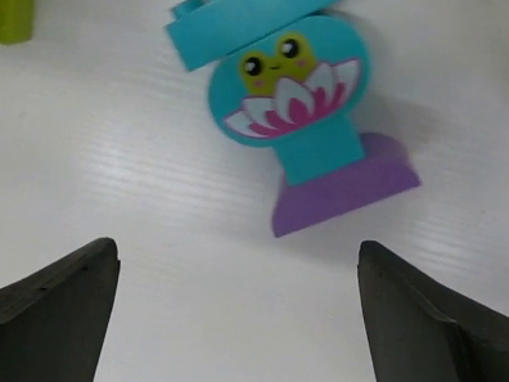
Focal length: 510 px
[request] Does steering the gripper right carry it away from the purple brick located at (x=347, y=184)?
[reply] Nope.
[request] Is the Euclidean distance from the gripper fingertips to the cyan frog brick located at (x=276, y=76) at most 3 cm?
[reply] Nope.
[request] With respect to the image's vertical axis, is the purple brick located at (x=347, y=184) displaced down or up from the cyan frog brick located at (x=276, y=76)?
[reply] Down.
